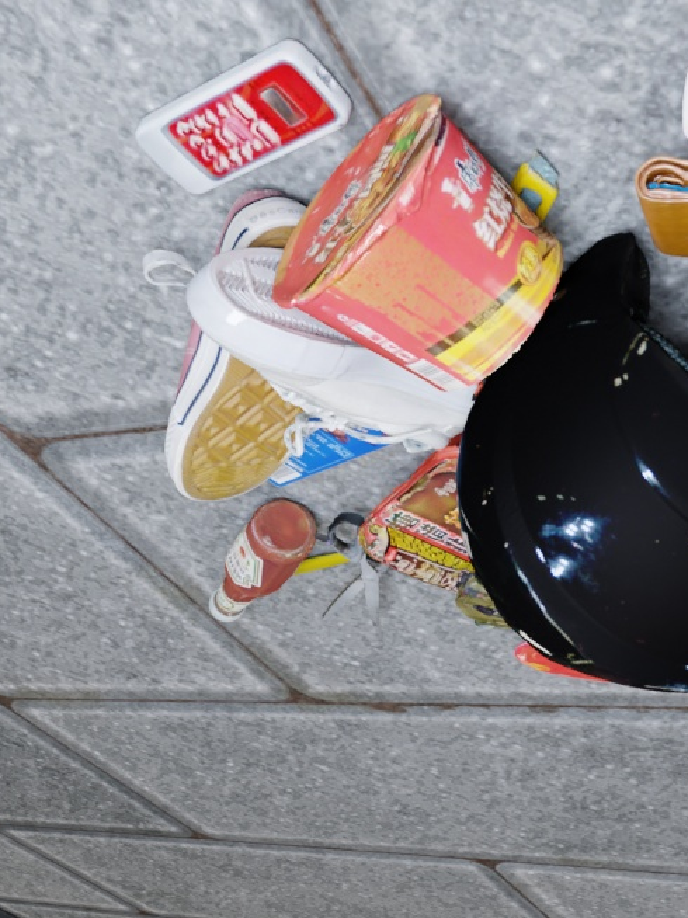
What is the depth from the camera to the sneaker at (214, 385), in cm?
84.8
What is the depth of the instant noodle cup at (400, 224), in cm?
70.3
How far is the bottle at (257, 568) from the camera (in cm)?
115.5
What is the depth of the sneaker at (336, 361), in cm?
78.8
